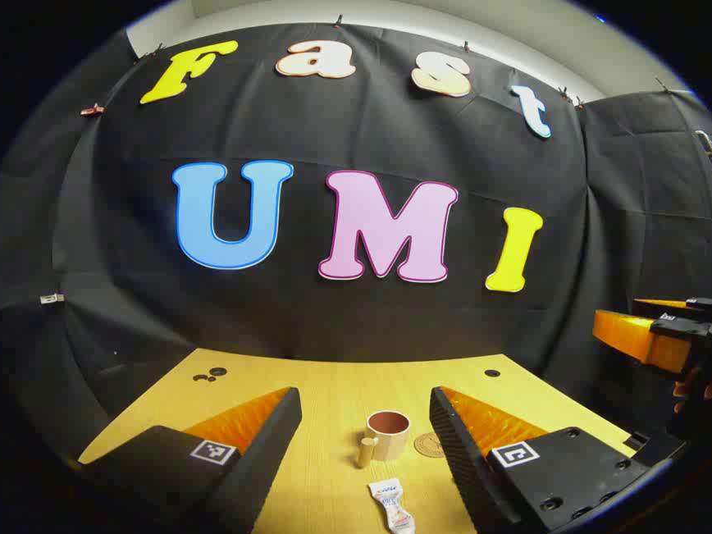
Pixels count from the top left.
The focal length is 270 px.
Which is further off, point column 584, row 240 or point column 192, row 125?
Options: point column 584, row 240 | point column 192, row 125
point column 584, row 240
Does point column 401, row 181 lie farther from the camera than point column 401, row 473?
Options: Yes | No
Yes
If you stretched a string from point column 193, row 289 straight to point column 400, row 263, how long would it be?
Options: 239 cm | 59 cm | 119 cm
59 cm
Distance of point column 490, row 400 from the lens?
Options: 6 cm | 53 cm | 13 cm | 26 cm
53 cm
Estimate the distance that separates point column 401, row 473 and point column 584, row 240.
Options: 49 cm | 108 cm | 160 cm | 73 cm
108 cm
